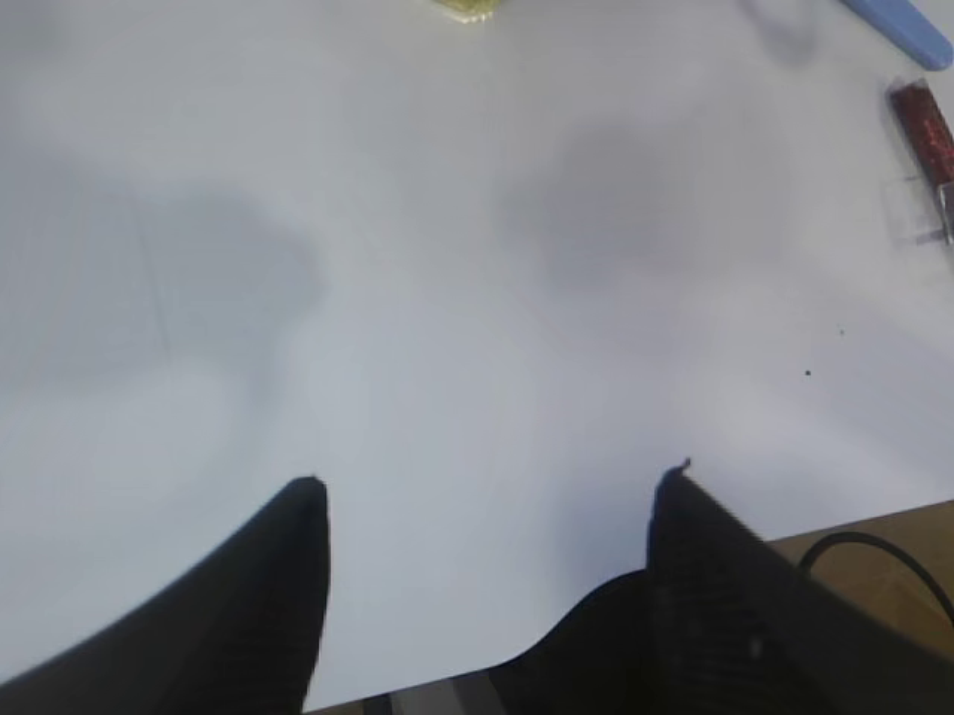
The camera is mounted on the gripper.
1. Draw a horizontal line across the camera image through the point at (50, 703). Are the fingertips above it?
Yes
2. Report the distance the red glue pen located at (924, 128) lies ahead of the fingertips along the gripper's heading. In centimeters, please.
About 23 centimeters
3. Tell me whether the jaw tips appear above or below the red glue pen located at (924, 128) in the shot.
Below
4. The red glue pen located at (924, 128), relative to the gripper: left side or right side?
Right
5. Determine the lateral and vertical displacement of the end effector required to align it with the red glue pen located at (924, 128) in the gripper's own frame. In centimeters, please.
Right by 19 centimeters; up by 4 centimeters
